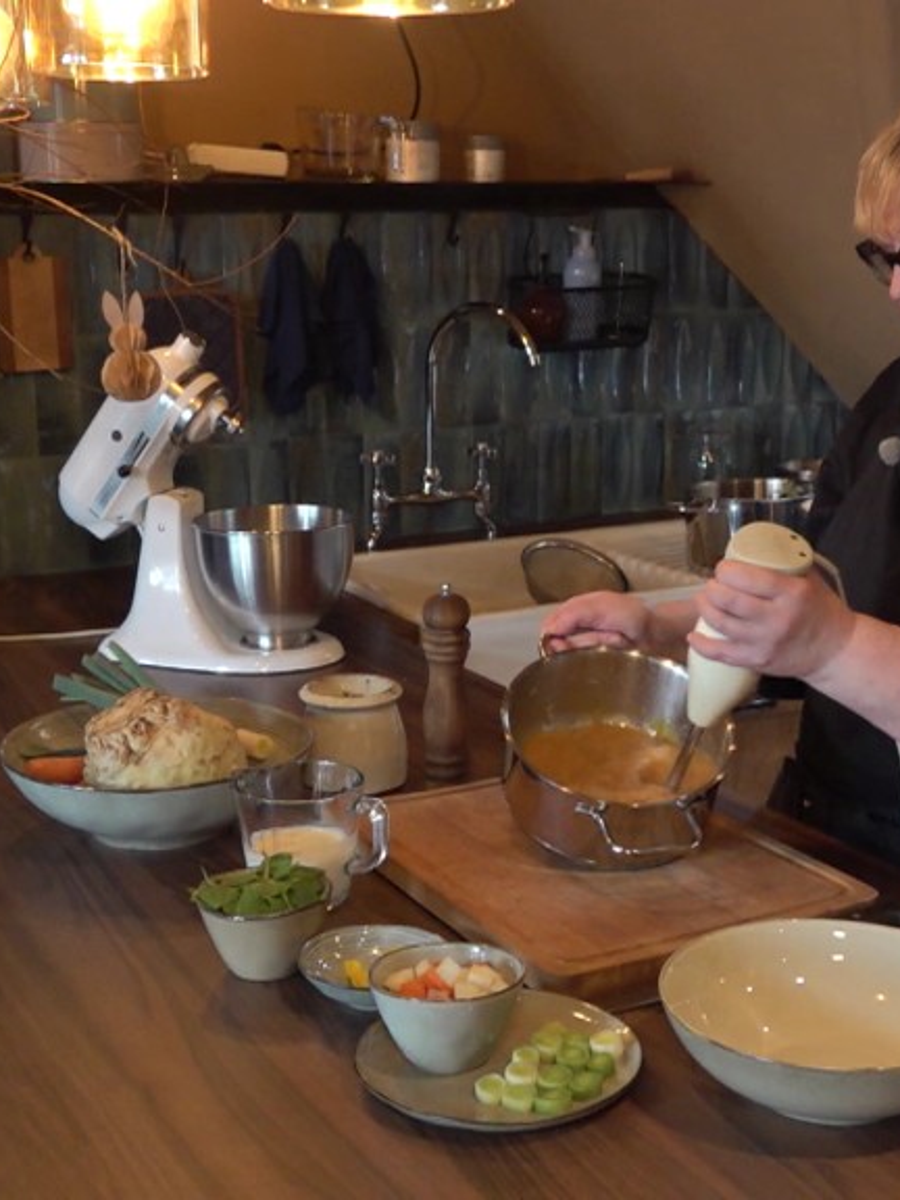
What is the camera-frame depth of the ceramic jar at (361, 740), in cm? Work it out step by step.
Edge pixels: (369, 672), (370, 792)
Physical span across the line of sight ≈ 12.0 cm
Apparent span = √((370 − 369)² + (792 − 672)²) = 120 px
Focal length ≈ 1820 px
Depth = focal length × physical span / apparent span = 1820 × 12.0 / 120 = 182.0 cm
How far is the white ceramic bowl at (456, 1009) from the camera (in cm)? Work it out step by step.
Edge pixels: (370, 989), (522, 989)
Physical span across the line of sight ≈ 10.2 cm
Apparent span = 522 − 370 = 152 px
Depth = focal length × physical span / apparent span = 1820 × 10.2 / 152 = 122.1 cm
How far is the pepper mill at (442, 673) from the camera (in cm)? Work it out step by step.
Edge pixels: (445, 586), (445, 784)
Physical span across the line of sight ≈ 20.2 cm
Apparent span = 784 − 586 = 198 px
Depth = focal length × physical span / apparent span = 1820 × 20.2 / 198 = 185.7 cm
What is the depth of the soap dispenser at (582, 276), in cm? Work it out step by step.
Edge pixels: (581, 225), (583, 341)
Physical span across the line of sight ≈ 20.4 cm
Apparent span = √((583 − 581)² + (341 − 225)²) = 116 px
Depth = focal length × physical span / apparent span = 1820 × 20.4 / 116 = 320.1 cm
